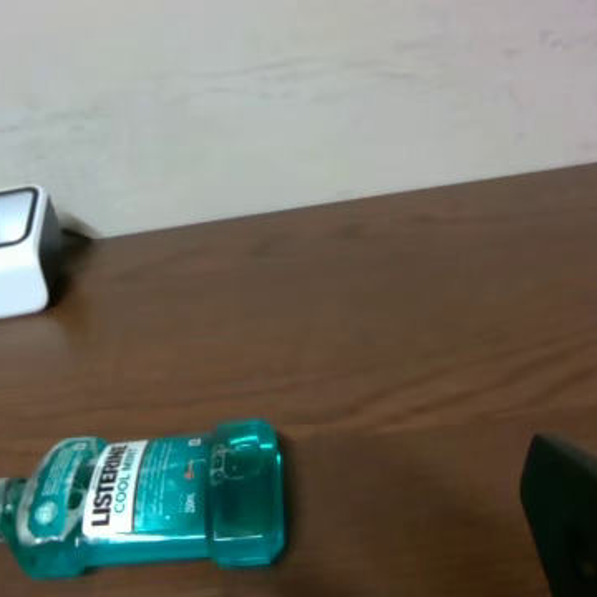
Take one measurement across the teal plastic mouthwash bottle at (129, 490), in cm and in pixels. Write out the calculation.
Physical span ~ 5.9 cm
Edge pixels: (127, 442), (134, 562)
Span in pixels = sqrt((134 - 127)**2 + (562 - 442)**2) = 120 px
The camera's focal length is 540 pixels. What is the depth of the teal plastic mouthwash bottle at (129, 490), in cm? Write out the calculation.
Distance from the camera = focal length * physical span / span in pixels = 540 * 5.9 / 120 = 26.6 cm
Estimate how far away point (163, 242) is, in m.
0.58
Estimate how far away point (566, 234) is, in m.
0.47
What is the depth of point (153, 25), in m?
0.50
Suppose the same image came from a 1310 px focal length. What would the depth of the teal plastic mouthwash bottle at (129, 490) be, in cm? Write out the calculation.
Distance from the camera = focal length * physical span / span in pixels = 1310 * 5.9 / 120 = 64.4 cm
